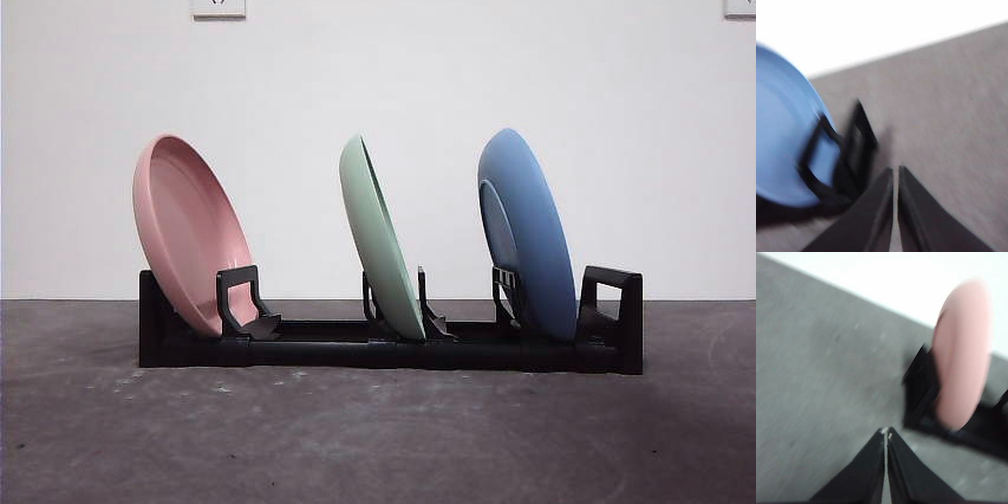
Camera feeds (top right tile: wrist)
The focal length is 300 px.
whats the distance to the blue plate near x=761, y=122 from the gripper fingers
Use mm. -> about 273 mm
